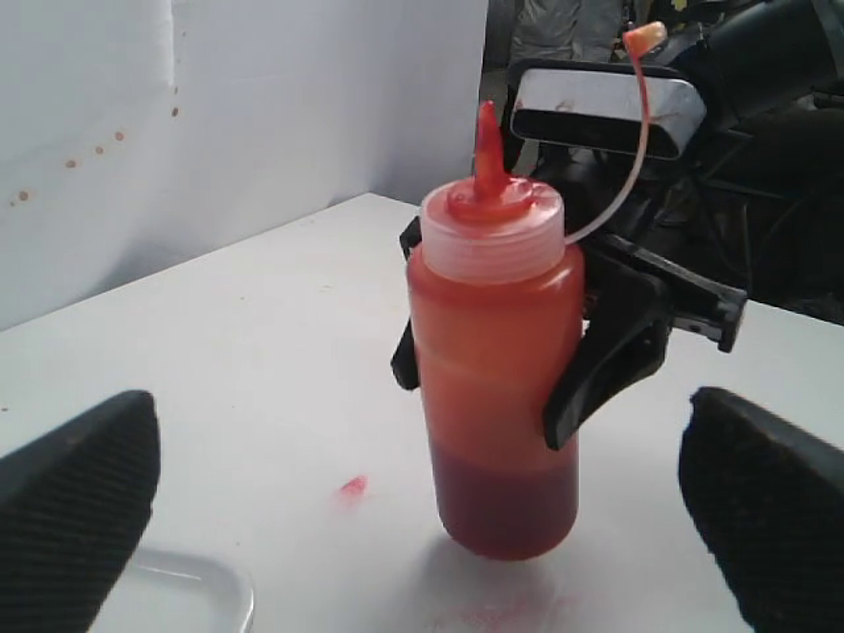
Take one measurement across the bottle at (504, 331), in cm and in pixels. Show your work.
Real span ≈ 6.7 cm
Edges: (413, 331), (582, 331)
Span in pixels = 582 − 413 = 169 px
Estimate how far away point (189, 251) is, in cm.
63.7
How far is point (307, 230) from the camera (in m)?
0.735
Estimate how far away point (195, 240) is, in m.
0.640
